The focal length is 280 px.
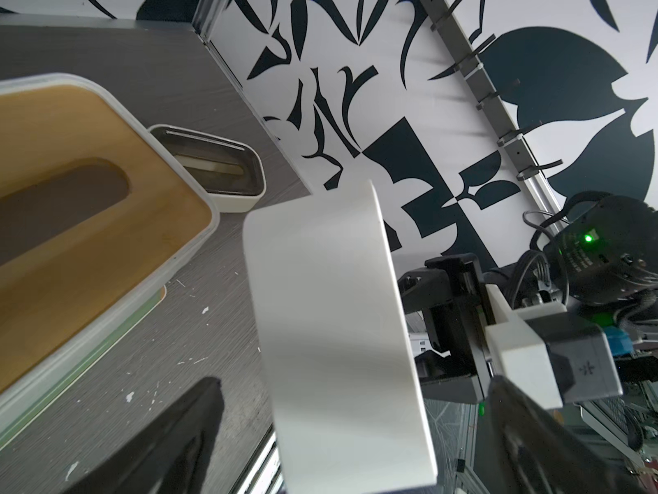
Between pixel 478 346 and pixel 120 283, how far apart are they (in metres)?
0.227

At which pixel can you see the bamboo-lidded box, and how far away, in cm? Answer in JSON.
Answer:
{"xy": [73, 256], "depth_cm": 15.3}

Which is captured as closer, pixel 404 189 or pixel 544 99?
pixel 544 99

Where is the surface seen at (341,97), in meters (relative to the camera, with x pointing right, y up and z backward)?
(0.034, 0.338, -0.654)

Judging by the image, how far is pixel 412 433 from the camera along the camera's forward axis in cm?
10.3

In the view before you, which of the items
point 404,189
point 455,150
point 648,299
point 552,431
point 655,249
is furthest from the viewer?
point 404,189

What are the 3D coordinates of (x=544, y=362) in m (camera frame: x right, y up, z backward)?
(0.096, -0.048, -0.117)

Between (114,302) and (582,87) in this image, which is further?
(582,87)

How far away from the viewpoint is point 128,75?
1.769 feet

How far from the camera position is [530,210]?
552 millimetres

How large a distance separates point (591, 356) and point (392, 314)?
9.1 cm

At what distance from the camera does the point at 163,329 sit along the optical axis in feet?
1.443

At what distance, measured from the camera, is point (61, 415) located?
35.0 cm

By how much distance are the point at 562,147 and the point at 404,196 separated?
1.081ft

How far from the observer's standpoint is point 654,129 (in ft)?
1.350

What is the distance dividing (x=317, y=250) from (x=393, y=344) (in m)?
0.045

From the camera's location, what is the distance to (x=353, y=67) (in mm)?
608

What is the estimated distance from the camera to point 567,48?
0.422m
